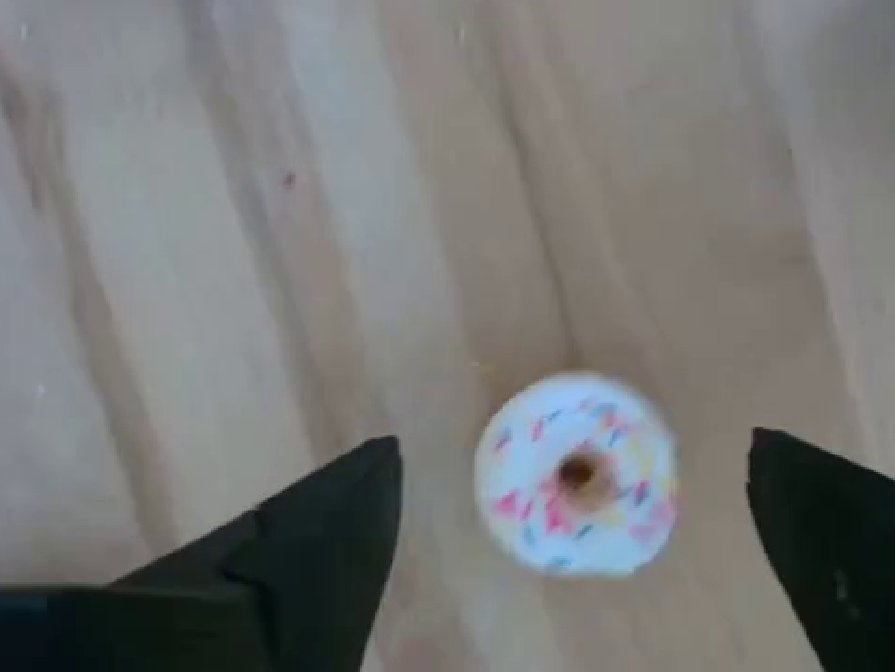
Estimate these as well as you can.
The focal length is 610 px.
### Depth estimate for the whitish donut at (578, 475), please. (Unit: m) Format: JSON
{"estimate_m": 0.149}

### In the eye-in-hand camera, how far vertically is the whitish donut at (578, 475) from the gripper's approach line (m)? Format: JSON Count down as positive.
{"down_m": 0.026}

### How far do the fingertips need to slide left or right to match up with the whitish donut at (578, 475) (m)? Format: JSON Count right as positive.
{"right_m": 0.006}

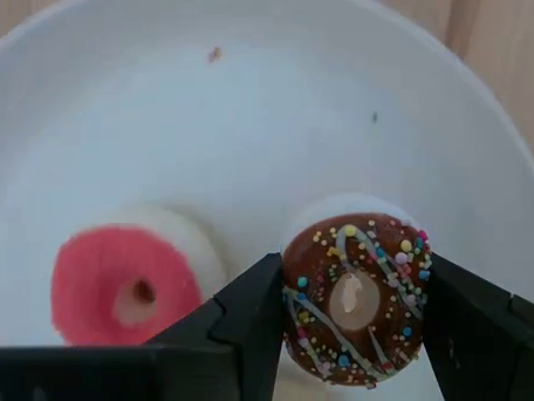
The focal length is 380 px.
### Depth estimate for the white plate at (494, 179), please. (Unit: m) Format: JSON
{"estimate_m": 0.112}

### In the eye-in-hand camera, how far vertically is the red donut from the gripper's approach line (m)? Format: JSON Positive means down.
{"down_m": 0.005}

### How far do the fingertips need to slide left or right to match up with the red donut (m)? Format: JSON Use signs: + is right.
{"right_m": -0.063}

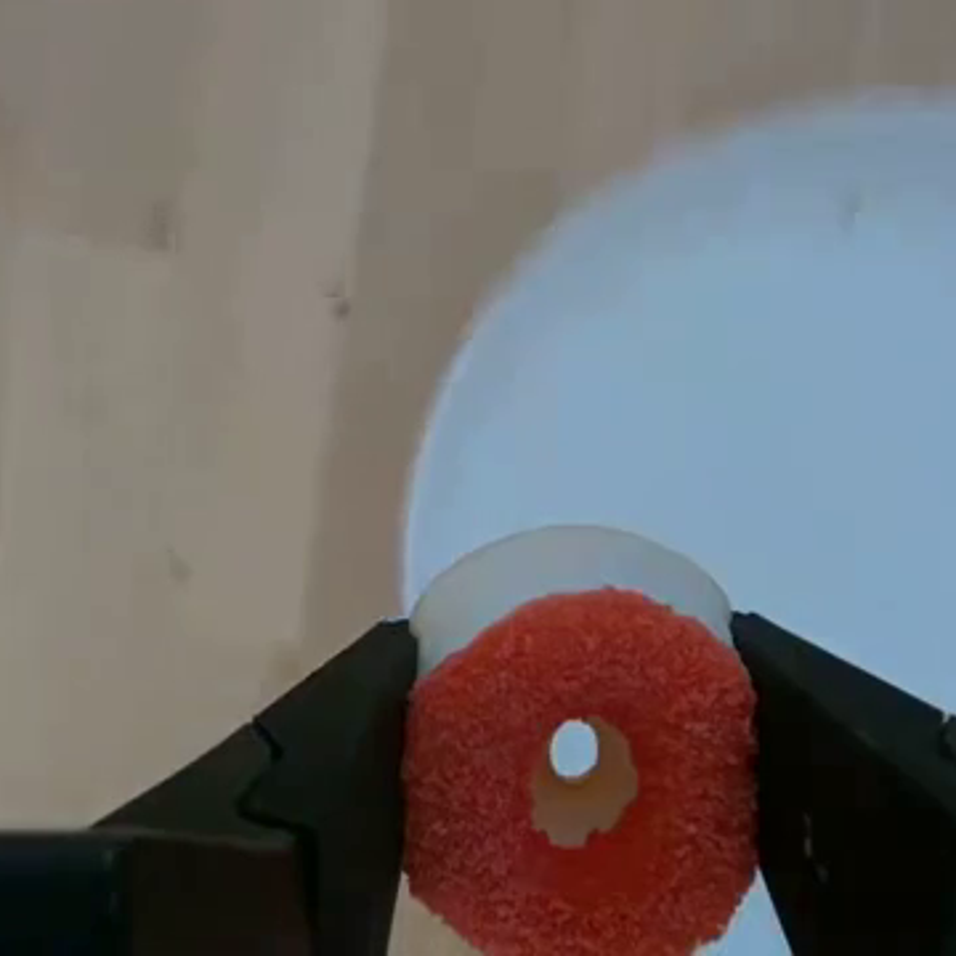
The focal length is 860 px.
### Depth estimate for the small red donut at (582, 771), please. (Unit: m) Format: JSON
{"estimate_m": 0.090}

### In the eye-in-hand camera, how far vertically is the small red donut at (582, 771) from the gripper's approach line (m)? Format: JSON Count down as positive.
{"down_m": 0.004}

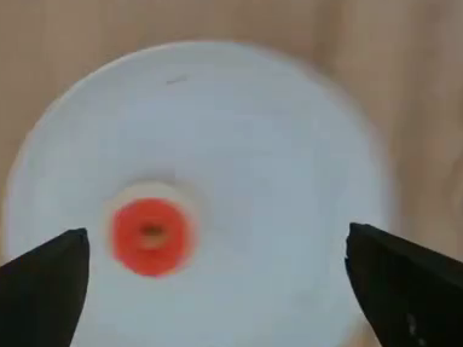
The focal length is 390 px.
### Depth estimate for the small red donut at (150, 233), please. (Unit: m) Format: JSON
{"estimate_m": 0.202}

